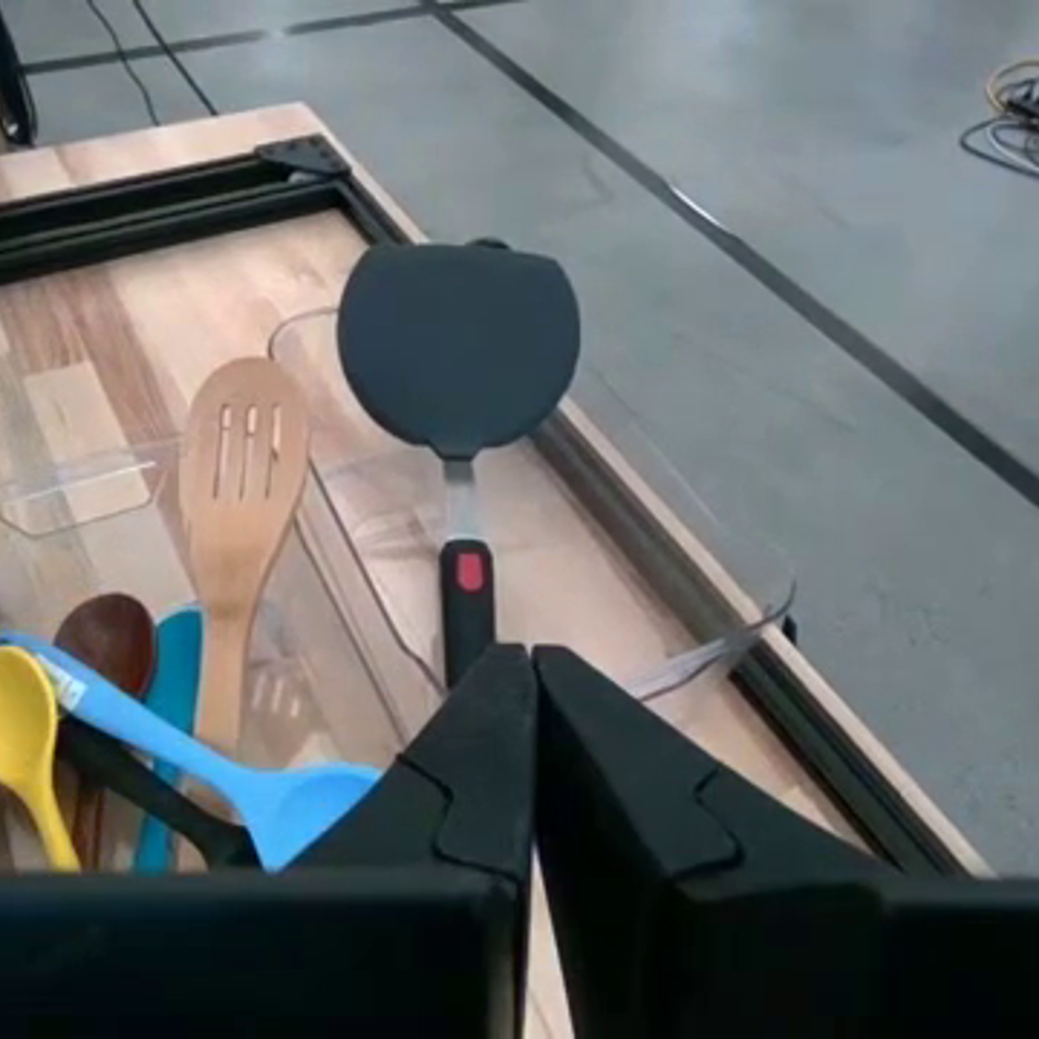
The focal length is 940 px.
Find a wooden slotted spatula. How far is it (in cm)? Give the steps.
Position in the image: (246, 422)
Edges: (210, 743), (258, 359)
Apparent size = sqrt((258 - 210)^2 + (743 - 359)^2) = 387 px
Actual size ≈ 17.0 cm
Distance = focal length * actual size / apparent size = 940 * 17.0 / 387 = 41.3 cm
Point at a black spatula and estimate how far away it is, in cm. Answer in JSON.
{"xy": [457, 313], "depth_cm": 49.2}
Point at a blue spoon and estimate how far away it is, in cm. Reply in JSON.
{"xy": [290, 803], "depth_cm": 32.7}
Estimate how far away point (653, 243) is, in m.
2.314
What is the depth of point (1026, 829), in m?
1.348
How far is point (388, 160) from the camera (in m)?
2.518
